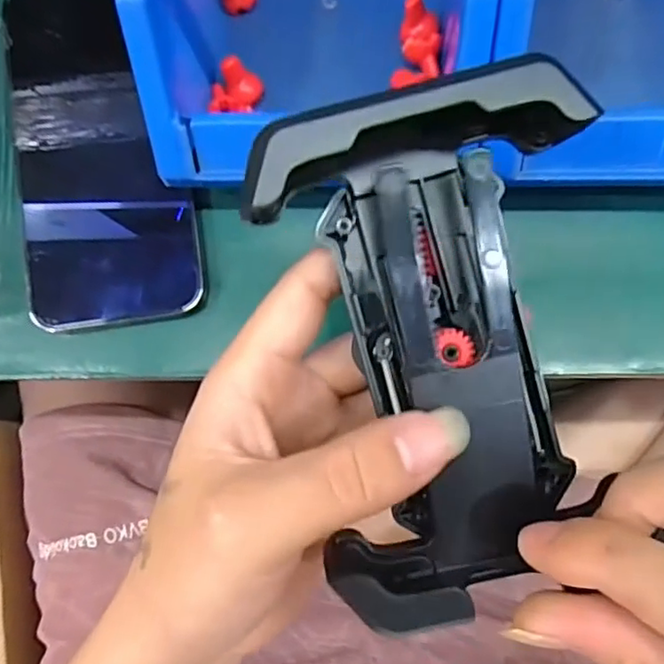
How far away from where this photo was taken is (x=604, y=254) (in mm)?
253

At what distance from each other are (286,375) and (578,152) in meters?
0.14

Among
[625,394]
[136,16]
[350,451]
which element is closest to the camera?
[350,451]

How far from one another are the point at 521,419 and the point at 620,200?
0.426ft

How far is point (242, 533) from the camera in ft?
0.47

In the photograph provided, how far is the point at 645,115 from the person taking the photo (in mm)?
220

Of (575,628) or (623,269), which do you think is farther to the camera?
(623,269)

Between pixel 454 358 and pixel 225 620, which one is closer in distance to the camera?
pixel 225 620

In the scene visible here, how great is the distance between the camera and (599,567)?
13.6 cm

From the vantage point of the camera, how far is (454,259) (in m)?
0.18

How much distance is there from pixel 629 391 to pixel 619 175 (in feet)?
0.90

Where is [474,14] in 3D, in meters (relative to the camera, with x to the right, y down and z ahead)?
(0.044, -0.098, 0.197)

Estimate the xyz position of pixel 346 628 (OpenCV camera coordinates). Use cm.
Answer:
(1.0, 20.0, 40.5)

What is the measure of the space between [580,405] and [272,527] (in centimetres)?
36.6

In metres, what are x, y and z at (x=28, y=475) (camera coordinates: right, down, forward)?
(-0.226, 0.107, 0.452)

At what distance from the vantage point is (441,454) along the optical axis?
15.8 cm

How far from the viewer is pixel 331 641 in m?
0.40

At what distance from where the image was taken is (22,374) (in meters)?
0.27

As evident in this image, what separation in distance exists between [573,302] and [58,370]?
0.22 m

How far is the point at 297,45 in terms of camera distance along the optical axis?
0.908 feet

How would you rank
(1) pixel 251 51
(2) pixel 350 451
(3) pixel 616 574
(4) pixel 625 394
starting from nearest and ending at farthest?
(3) pixel 616 574 → (2) pixel 350 451 → (1) pixel 251 51 → (4) pixel 625 394

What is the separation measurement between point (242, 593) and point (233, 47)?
0.757 feet

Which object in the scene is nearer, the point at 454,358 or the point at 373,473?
the point at 373,473
